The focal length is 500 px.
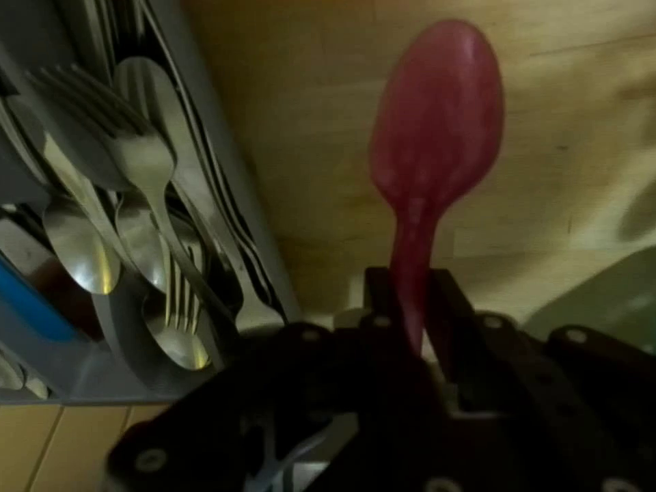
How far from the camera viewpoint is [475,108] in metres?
0.15

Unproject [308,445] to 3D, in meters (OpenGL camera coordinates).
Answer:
(-0.005, -0.047, -0.117)

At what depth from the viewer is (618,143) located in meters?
0.22

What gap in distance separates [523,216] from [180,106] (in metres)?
0.18

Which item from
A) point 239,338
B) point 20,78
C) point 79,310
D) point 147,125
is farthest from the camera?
point 79,310

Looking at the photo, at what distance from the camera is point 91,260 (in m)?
0.27

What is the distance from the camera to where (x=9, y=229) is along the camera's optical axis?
0.839 ft

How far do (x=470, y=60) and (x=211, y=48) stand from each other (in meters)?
0.10

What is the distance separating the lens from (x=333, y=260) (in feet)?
0.97

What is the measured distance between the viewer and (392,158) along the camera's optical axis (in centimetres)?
15.8

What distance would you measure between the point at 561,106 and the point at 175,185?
16.7cm

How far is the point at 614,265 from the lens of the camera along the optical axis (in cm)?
28.5

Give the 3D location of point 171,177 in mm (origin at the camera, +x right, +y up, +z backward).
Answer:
(-65, 29, -208)

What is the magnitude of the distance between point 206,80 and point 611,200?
0.20m

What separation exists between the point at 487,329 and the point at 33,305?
27.4cm

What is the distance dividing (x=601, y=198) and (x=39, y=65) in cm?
24.7

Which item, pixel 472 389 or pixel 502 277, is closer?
pixel 472 389

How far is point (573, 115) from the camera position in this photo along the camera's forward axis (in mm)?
214

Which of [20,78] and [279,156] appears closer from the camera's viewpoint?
[20,78]

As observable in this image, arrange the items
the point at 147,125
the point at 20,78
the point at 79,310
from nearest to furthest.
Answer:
the point at 20,78, the point at 147,125, the point at 79,310

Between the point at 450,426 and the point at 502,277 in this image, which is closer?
the point at 450,426

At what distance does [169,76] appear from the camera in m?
0.18

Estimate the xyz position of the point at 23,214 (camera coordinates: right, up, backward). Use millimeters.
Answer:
(-161, 16, -261)
